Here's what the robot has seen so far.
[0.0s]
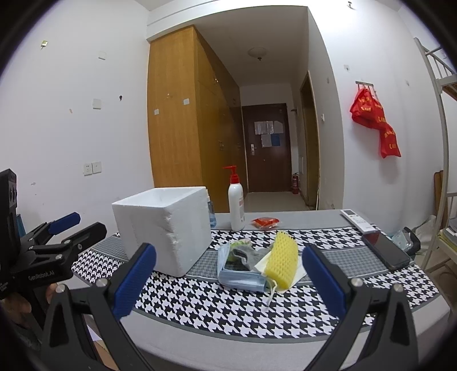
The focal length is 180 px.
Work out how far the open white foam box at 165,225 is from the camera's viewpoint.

Around 30.4 centimeters.

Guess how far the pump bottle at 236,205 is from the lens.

52.0 centimeters from the camera.

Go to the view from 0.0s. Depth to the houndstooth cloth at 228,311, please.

The houndstooth cloth at 228,311 sits about 24.0 centimeters away.

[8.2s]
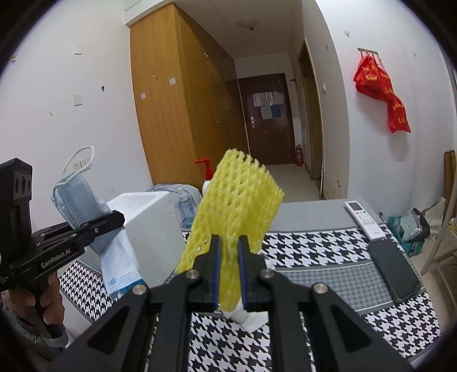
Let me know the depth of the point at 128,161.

142.4 centimeters or so.

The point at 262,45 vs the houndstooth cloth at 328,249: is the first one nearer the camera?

No

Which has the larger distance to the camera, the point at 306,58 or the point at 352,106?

The point at 306,58 is further away.

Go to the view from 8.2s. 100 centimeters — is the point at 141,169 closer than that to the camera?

No

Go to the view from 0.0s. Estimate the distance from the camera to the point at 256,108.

I'd say 366.6 centimeters.

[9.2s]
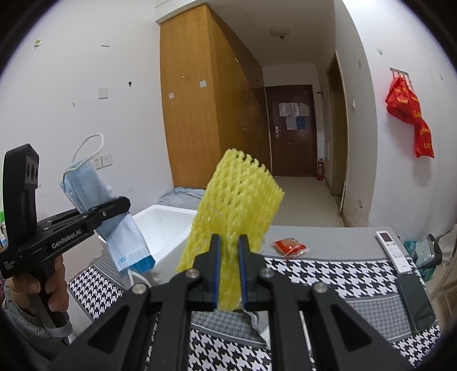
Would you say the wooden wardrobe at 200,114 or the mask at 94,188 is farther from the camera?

The wooden wardrobe is deeper.

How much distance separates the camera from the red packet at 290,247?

41.2 centimeters, roughly.

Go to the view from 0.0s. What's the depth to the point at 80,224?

About 90.6 centimeters from the camera.

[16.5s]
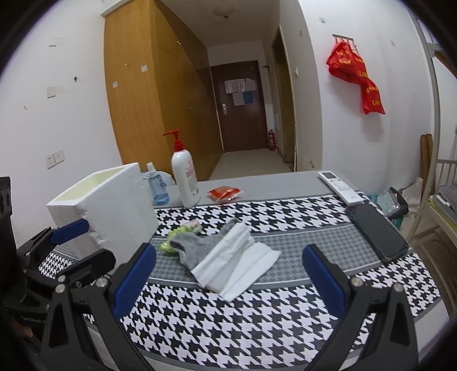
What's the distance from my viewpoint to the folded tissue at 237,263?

The depth is 26.3 centimeters.

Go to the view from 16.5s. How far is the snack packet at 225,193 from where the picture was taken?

44.0 centimeters.

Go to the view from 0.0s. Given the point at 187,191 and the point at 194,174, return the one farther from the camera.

That's the point at 194,174.

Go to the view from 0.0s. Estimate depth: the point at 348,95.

About 102.1 centimeters from the camera.

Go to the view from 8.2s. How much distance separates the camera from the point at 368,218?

Its depth is about 34.8 centimeters.

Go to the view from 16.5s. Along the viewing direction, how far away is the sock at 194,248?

Somewhere near 27.5 centimeters.

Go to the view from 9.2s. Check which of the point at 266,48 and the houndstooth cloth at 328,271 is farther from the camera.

The point at 266,48 is farther.

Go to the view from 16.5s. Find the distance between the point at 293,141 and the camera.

I'd estimate 260.8 centimeters.

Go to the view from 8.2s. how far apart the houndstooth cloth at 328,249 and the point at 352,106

I'd say 115.3 centimeters.

